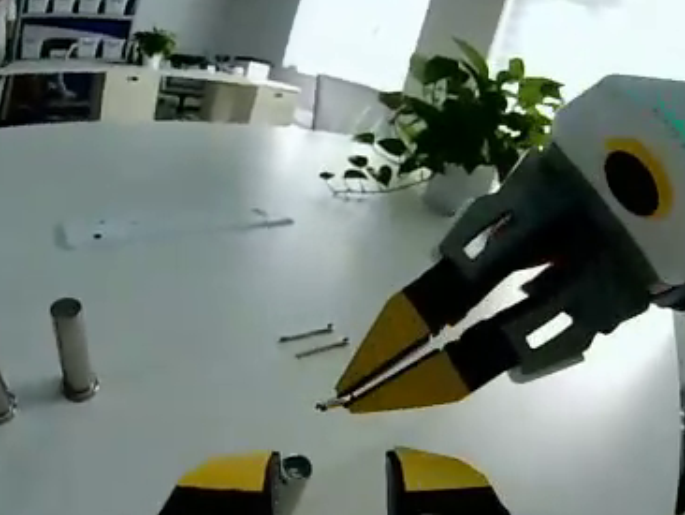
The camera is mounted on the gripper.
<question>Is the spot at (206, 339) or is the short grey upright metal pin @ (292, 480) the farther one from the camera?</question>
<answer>The spot at (206, 339)</answer>
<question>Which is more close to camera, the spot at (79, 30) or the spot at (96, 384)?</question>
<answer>The spot at (96, 384)</answer>
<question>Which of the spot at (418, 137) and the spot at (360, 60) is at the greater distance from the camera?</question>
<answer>The spot at (360, 60)</answer>
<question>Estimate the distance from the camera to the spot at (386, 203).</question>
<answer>29.0 in</answer>
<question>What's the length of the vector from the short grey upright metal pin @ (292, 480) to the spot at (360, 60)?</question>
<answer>145.2 in</answer>
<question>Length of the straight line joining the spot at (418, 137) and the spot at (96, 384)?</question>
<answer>27.4 in</answer>
